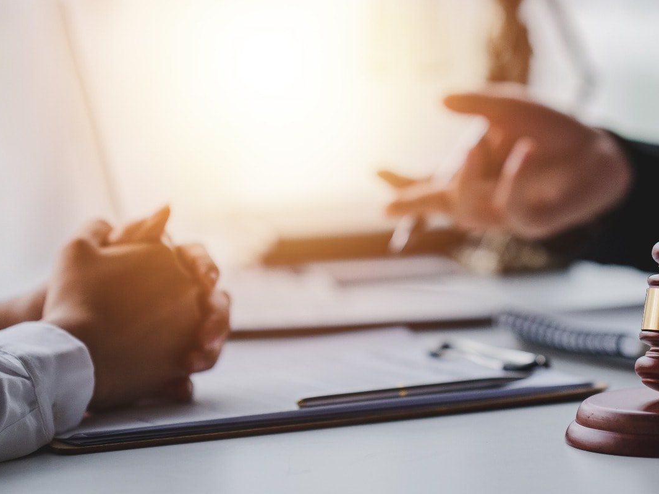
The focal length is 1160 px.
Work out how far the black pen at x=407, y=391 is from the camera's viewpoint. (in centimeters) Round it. ~62 cm.
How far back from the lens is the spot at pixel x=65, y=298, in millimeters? ~638 mm.
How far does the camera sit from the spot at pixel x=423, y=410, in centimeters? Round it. ~59 cm.
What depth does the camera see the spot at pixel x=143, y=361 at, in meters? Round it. ~0.63 m.
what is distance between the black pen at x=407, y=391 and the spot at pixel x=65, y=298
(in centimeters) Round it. ~20 cm.
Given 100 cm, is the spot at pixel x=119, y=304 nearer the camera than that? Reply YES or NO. YES.
